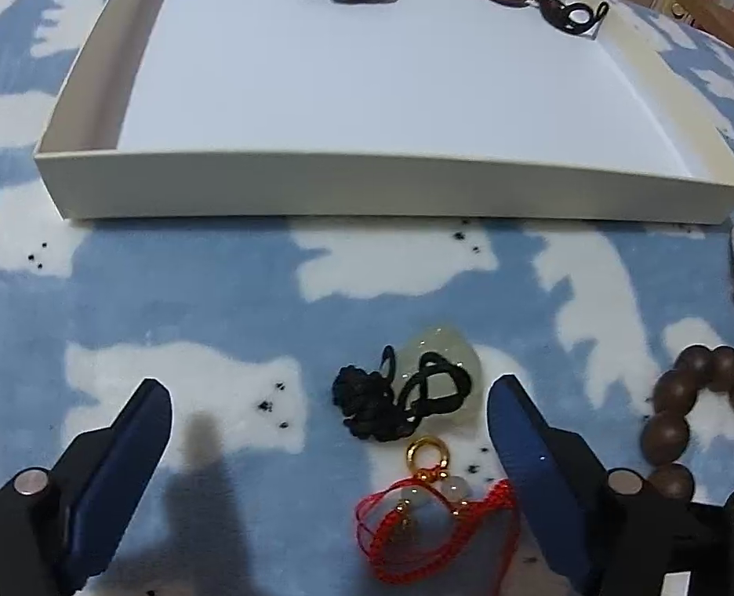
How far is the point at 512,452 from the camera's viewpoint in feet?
0.330

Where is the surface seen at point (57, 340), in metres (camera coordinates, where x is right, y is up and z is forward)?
(-0.099, -0.016, 0.132)

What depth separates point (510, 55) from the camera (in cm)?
25.9

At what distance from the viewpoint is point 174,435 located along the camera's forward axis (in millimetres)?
128

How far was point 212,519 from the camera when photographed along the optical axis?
0.389 feet

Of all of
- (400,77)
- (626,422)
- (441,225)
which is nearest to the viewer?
(626,422)

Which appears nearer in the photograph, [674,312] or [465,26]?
[674,312]

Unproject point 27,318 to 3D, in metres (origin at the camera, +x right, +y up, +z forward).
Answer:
(-0.112, -0.009, 0.133)

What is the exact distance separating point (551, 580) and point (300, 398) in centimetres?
9.8

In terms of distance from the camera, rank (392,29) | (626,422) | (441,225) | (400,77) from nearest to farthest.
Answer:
(626,422) < (441,225) < (400,77) < (392,29)

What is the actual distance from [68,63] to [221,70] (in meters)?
0.087

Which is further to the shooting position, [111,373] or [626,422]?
[626,422]

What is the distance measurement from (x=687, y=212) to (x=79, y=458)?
0.260 meters

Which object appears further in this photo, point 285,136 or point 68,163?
point 285,136

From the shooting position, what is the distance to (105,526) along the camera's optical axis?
0.070 metres

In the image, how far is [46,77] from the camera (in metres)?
0.188

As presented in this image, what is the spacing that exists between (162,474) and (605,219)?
200 millimetres

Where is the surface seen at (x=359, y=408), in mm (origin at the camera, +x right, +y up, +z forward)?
(-2, -31, 132)

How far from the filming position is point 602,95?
259mm

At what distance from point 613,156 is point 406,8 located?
15.6 centimetres

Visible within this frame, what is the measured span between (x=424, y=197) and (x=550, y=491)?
11.5cm

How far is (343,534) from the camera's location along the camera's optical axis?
0.123 meters

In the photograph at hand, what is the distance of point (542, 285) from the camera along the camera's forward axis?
17.8 centimetres
